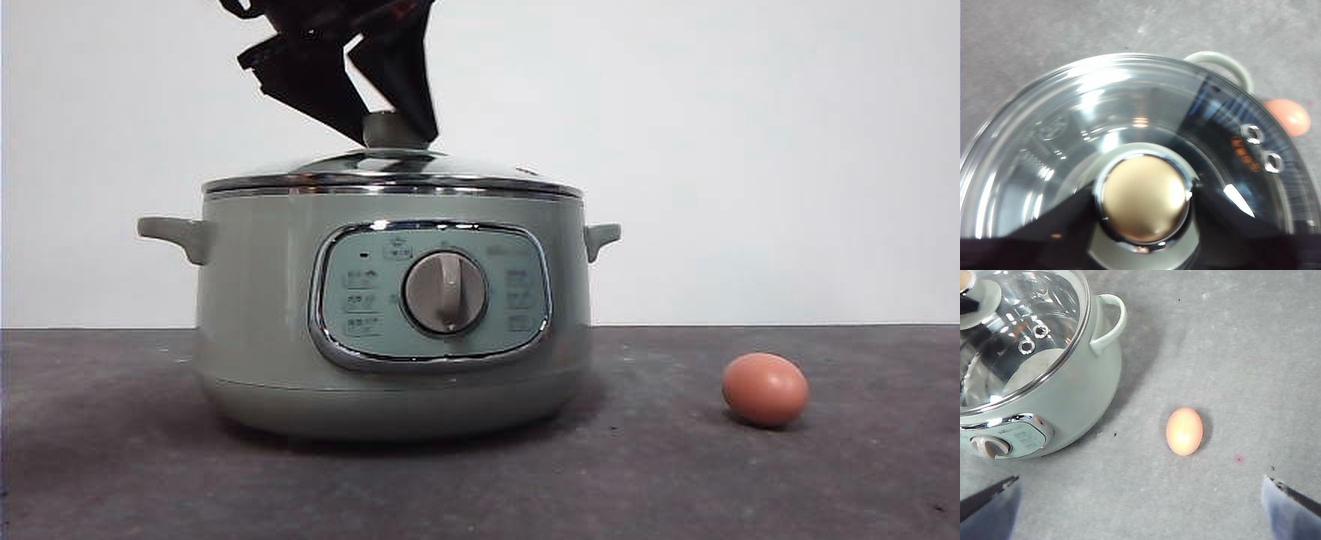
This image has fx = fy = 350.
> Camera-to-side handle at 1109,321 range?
It's roughly 16.2 inches from the lens.
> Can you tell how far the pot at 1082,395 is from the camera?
The pot at 1082,395 sits about 15.6 inches away.
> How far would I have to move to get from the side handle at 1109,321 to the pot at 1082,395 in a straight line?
Approximately 3.6 inches.
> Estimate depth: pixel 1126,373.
Somewhere near 19.7 inches.
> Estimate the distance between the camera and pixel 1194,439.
Close to 15.5 inches.
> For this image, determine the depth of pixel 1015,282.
Its depth is about 18.2 inches.
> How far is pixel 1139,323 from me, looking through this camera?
Roughly 21.3 inches from the viewpoint.
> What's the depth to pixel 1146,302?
Roughly 22.0 inches.
